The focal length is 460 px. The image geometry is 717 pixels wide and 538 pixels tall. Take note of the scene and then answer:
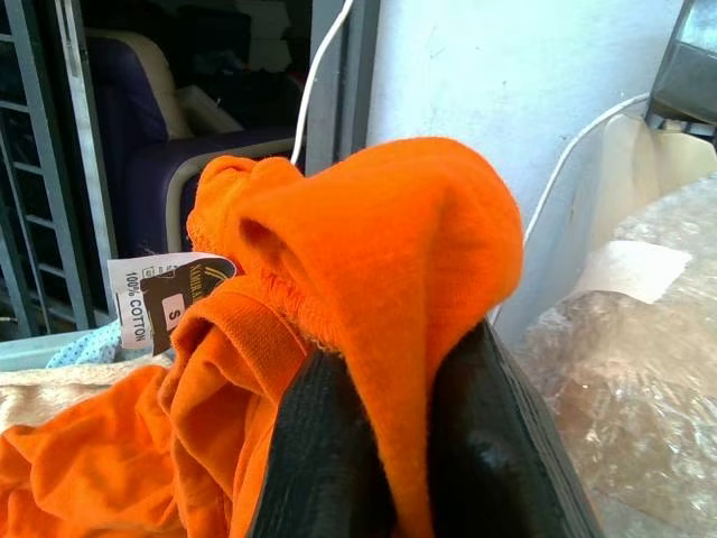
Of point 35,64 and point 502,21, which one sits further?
point 35,64

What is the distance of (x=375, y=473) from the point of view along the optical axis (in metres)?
0.057

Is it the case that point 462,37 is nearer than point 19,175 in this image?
Yes

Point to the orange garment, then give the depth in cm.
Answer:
(370, 230), 5.9 cm

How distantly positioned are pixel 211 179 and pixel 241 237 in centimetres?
7.0

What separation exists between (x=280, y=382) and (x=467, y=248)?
0.043 m

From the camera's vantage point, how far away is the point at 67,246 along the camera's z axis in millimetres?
1134

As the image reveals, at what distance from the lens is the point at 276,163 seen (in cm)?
12.1

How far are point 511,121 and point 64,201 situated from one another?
1.041 metres

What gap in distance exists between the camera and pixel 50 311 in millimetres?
1225

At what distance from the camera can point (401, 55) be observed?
0.673 metres

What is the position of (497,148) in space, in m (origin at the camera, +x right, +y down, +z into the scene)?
(0.200, -0.166, 0.663)

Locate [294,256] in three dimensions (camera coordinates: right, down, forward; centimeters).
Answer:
(-0.9, -0.1, 6.5)

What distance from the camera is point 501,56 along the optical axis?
24.25 inches

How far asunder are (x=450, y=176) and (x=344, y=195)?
0.016m

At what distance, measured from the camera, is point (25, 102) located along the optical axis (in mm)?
1022

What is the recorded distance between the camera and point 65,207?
1108 millimetres

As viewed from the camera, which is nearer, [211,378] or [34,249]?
[211,378]
